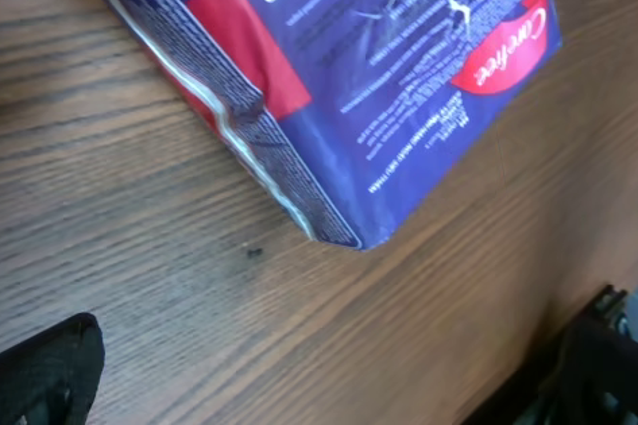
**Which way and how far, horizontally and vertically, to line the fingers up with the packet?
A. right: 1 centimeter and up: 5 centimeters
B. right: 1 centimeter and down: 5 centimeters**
A

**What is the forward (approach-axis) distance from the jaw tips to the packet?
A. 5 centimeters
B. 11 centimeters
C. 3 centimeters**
A

